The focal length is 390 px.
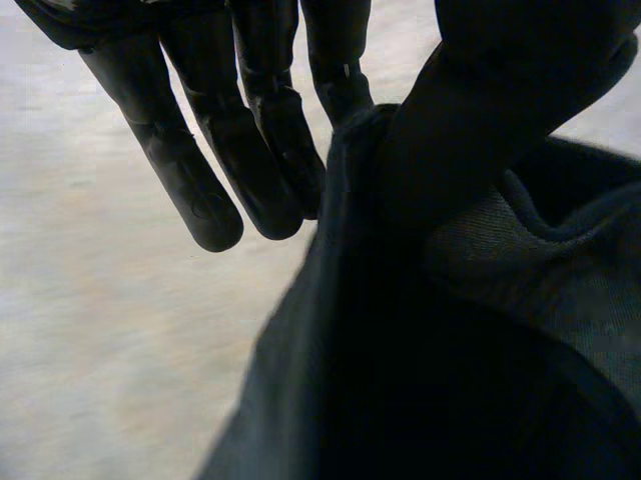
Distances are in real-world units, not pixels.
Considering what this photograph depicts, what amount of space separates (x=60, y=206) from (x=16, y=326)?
0.581 feet

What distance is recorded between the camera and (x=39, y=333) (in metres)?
0.532

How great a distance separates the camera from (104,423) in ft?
1.652

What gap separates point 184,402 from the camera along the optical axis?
50.8 cm

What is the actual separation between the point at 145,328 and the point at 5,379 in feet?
0.636

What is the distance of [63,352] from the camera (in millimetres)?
525

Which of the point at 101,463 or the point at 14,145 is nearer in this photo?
the point at 101,463

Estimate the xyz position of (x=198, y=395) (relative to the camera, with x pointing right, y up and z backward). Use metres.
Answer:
(-0.160, -0.199, -0.510)

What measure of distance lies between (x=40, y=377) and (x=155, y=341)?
158 mm

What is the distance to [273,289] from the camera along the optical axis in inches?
21.32

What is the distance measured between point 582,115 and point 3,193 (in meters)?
0.879

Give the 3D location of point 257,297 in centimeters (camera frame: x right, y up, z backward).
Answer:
(-8.7, -7.4, -53.9)

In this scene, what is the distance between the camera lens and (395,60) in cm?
62.5

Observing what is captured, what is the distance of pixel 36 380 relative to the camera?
0.518 m

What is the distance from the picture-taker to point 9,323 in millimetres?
536

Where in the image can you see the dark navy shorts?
[450, 350]

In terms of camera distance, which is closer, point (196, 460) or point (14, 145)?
point (196, 460)
